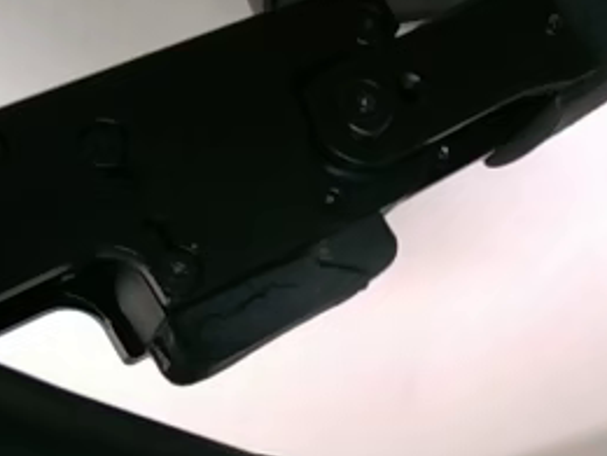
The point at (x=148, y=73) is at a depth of 9 cm.
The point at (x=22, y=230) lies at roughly 8 cm from the camera.
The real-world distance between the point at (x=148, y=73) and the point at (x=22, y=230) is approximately 2 cm.
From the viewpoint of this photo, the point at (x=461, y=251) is 41 cm away.
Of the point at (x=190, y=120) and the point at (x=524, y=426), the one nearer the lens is the point at (x=190, y=120).
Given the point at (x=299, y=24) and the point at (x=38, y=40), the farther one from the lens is the point at (x=38, y=40).
